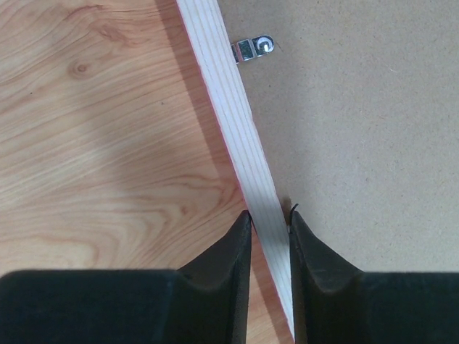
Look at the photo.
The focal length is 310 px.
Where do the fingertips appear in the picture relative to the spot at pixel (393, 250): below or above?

Above.

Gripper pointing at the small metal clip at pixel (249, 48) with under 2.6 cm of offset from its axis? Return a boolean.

False

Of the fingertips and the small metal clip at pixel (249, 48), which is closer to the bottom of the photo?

The fingertips.

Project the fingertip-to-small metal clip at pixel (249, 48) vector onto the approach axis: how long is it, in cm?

4.1 cm.

